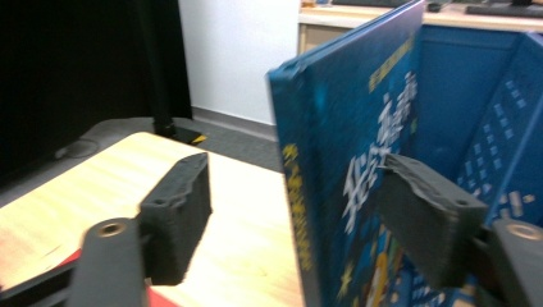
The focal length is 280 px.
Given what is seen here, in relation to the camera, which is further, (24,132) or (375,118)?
(24,132)

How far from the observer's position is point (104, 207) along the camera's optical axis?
0.43 meters

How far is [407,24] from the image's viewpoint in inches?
6.75

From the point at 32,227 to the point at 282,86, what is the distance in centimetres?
49.2

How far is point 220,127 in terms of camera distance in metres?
1.84

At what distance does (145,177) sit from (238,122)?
1.34 meters

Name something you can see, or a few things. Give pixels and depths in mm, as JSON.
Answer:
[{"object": "blue basket", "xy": [506, 128], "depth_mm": 183}, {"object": "blue book", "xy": [346, 147], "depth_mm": 102}]

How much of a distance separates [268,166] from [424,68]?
125.3 centimetres

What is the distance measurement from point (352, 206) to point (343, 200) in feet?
0.04

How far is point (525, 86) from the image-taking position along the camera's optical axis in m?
0.17

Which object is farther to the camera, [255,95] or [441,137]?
[255,95]

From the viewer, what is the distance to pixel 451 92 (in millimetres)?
240

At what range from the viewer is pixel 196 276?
0.34m

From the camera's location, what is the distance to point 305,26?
135.3 centimetres

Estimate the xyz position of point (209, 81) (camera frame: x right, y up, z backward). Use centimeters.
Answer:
(-38.8, 45.9, -176.2)

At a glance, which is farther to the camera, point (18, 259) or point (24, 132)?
point (24, 132)

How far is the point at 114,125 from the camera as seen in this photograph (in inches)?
71.52

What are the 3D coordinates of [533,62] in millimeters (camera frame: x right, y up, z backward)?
(166, 58, -174)
